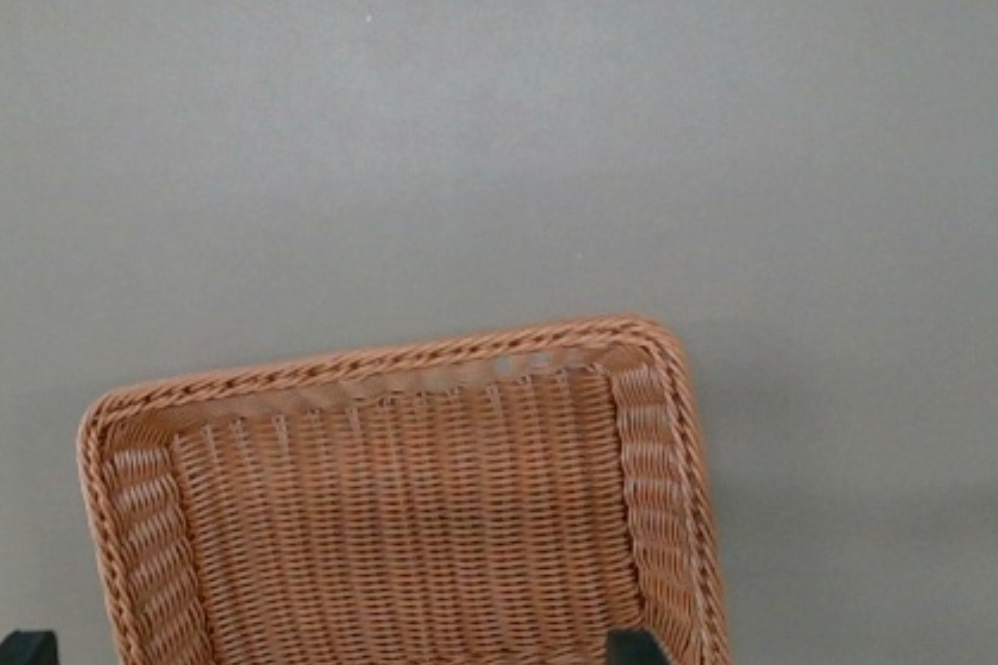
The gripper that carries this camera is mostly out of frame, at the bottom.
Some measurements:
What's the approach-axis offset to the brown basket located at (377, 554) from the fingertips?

Around 39.7 cm

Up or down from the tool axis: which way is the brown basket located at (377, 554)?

Down

